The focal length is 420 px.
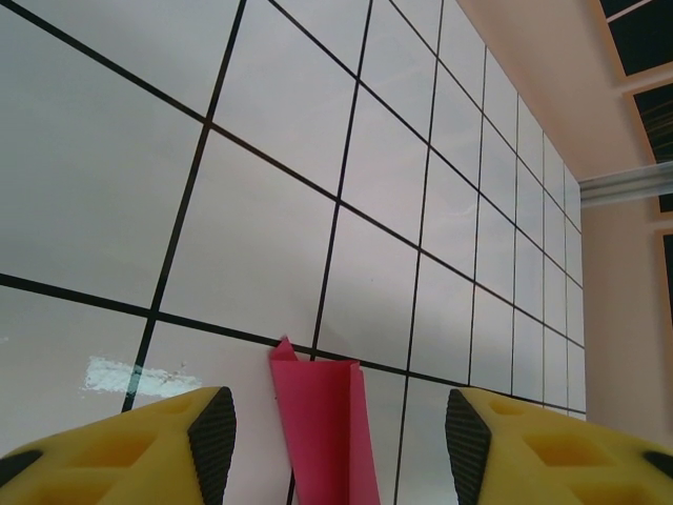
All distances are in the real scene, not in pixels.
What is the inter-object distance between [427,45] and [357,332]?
285 millimetres

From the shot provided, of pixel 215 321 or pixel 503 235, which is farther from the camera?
pixel 503 235

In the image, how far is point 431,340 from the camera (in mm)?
344

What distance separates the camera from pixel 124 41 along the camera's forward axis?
186 mm

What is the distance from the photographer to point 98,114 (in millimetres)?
175

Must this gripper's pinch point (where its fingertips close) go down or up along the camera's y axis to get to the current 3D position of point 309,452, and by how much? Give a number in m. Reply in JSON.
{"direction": "down", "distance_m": 0.079}

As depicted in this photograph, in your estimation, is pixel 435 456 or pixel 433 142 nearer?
pixel 435 456

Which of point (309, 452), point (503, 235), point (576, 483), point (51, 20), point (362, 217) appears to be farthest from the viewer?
point (503, 235)

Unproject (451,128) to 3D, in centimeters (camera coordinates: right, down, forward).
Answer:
(11.6, -12.5, 41.1)

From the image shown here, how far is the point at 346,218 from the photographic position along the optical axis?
0.283 meters

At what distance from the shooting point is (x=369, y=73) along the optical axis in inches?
12.59

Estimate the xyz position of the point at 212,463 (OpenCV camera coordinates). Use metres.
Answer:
(-0.024, 0.041, 0.082)

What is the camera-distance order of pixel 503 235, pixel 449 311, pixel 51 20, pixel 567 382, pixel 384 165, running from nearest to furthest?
pixel 51 20 → pixel 384 165 → pixel 449 311 → pixel 503 235 → pixel 567 382

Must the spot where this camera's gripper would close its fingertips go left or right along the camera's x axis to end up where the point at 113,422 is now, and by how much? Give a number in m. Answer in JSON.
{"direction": "left", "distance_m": 0.041}

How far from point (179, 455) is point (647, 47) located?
672 millimetres

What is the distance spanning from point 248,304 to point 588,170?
30.13 inches

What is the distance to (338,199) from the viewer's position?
10.97 inches

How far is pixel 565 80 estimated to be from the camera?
568 millimetres

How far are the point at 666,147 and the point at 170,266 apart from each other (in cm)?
81.3

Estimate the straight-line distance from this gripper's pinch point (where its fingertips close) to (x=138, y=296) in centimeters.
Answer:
12.3

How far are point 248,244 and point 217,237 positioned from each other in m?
0.019

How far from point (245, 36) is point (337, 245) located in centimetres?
13.5

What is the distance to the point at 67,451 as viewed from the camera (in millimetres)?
64

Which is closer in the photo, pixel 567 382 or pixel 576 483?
pixel 576 483

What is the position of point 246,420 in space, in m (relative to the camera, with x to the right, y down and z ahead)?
(-0.045, 0.084, 0.211)

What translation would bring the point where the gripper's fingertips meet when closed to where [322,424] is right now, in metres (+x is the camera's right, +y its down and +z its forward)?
(-0.009, 0.065, 0.150)

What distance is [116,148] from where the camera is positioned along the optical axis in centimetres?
17.9
